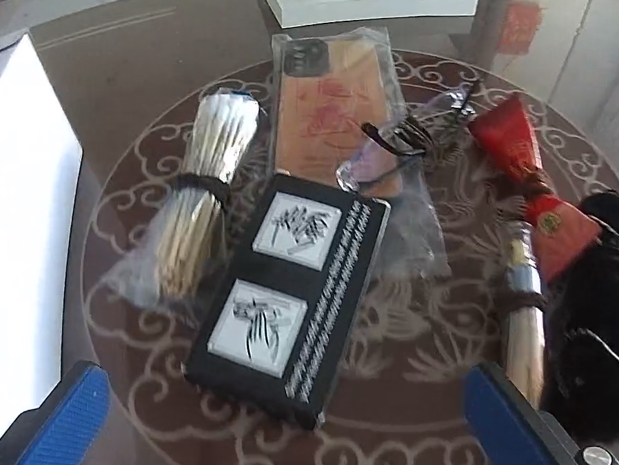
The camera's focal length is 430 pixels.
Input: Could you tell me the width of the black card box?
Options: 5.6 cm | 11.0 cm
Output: 5.6 cm
